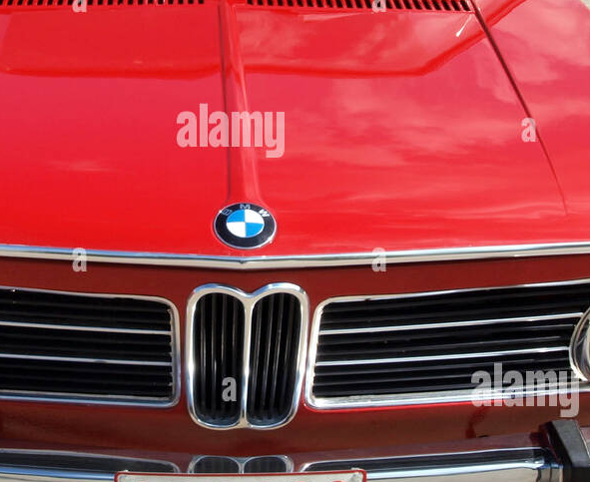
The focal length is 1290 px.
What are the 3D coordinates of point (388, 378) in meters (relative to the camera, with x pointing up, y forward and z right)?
(-0.27, 2.57, 0.18)

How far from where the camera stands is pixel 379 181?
8.38 feet

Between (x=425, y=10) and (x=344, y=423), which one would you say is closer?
(x=344, y=423)

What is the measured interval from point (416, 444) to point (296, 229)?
524 millimetres

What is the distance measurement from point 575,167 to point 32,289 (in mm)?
1120

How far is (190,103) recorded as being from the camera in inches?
108

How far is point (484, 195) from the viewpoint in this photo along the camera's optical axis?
2.55 metres

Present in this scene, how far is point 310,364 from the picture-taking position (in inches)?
98.4

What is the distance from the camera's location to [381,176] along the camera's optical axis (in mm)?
2571

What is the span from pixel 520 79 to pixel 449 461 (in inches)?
37.1

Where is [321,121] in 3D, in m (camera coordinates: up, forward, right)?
(0.25, 2.74, 0.06)

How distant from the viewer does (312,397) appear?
8.28ft

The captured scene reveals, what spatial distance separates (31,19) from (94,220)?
92cm

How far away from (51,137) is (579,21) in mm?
1522

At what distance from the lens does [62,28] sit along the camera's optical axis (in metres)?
3.09

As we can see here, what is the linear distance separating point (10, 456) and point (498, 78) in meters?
1.38

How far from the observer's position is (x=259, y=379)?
2.50 m

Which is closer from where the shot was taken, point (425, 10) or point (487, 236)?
point (487, 236)

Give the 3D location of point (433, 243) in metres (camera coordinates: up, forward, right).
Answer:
(-0.01, 2.44, 0.26)

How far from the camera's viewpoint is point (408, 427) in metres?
2.59
